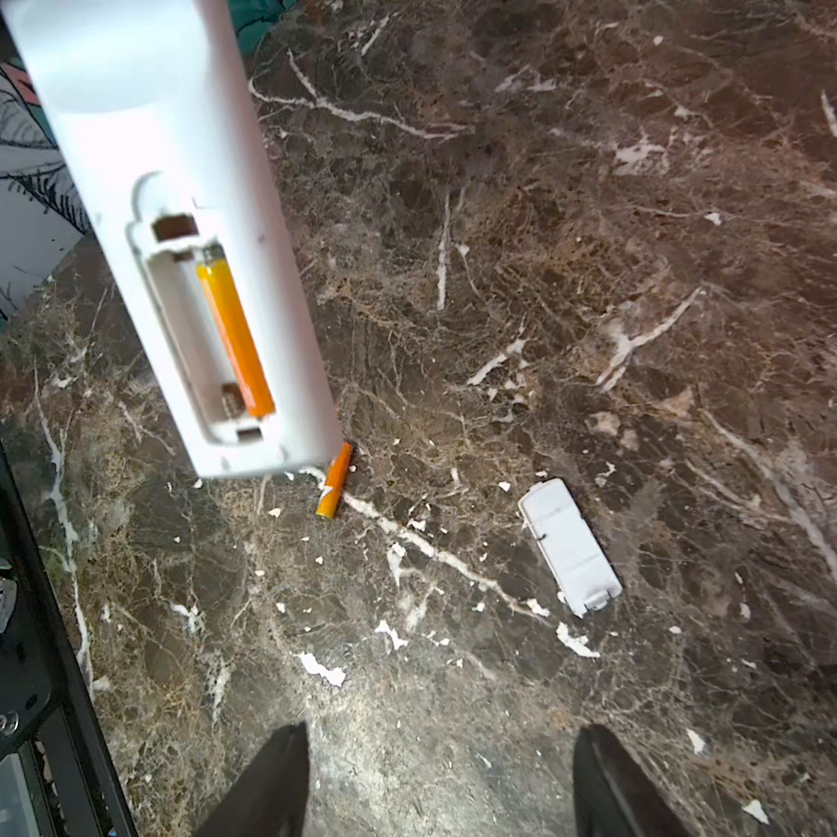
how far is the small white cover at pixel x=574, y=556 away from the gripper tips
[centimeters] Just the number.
16.3

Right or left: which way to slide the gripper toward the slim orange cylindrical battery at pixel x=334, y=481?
left

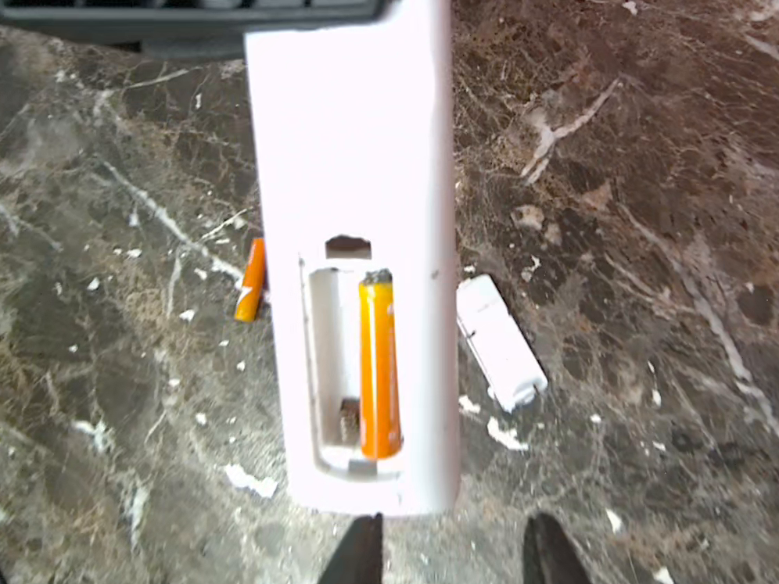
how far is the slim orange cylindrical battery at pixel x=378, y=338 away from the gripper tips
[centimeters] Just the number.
5.1

